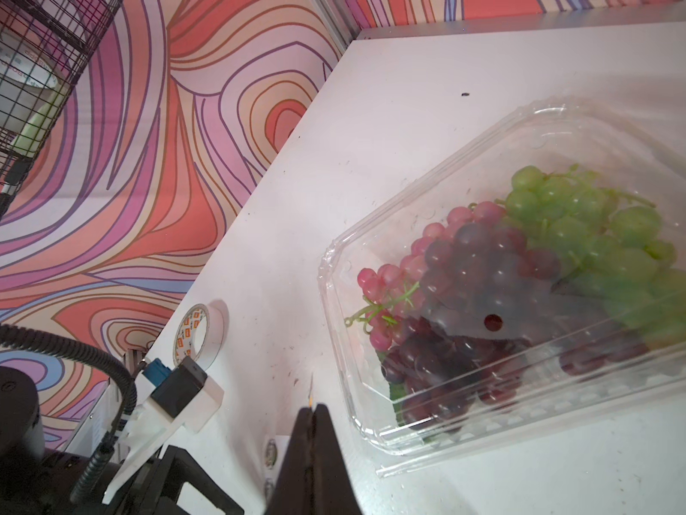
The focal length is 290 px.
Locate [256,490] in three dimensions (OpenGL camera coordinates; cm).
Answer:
(-8.8, -21.7, -28.2)

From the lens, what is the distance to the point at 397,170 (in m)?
0.336

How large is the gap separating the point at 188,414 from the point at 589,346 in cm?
24.5

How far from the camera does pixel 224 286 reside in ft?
1.458

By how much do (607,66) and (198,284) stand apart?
565 millimetres

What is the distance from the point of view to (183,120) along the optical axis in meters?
0.455

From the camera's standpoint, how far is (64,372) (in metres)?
0.506

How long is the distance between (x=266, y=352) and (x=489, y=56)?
0.397m

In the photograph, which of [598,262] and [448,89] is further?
[448,89]

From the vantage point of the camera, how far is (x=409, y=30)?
0.439 m

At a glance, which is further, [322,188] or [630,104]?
[322,188]

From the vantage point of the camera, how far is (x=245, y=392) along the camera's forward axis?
1.106 feet

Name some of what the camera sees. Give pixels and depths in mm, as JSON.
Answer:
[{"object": "tape roll", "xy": [197, 334], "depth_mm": 410}, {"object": "round sticker", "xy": [271, 453], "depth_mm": 288}]

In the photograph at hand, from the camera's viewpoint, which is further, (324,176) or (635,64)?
(324,176)

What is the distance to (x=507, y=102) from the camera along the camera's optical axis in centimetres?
29.0

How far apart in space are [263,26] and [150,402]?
52.9 cm

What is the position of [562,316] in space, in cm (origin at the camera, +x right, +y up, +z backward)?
(11.9, -3.0, -17.0)

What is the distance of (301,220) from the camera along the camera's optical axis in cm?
40.0
